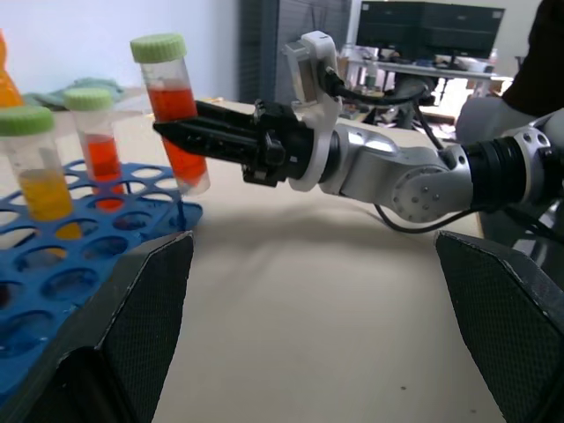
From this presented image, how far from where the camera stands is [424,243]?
34.4 centimetres

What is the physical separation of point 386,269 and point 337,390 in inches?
5.14

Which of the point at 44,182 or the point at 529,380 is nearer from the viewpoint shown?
the point at 529,380

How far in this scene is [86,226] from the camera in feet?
0.863

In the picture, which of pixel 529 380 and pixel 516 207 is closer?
pixel 529 380

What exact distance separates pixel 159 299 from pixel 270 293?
209mm

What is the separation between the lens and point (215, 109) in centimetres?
28.1

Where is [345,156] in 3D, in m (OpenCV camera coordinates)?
(0.052, -0.045, 0.283)

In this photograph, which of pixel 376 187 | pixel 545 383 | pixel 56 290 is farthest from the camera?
pixel 376 187

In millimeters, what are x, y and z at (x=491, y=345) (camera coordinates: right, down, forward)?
(45, 29, 74)

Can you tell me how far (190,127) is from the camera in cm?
25.6

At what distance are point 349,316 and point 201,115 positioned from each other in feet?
0.633

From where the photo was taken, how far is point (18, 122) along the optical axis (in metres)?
0.209

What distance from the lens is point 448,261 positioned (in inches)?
3.80

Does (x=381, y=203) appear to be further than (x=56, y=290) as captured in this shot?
Yes

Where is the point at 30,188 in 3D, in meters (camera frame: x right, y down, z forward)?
(-0.166, -0.016, 0.228)

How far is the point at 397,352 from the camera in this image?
234mm

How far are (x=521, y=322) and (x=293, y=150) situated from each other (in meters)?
0.225

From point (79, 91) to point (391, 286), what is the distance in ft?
0.969

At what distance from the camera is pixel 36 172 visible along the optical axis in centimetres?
22.3

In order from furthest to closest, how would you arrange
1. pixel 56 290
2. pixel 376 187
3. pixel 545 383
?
pixel 376 187 > pixel 56 290 > pixel 545 383

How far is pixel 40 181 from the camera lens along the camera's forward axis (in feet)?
0.748

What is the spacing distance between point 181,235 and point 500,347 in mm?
80
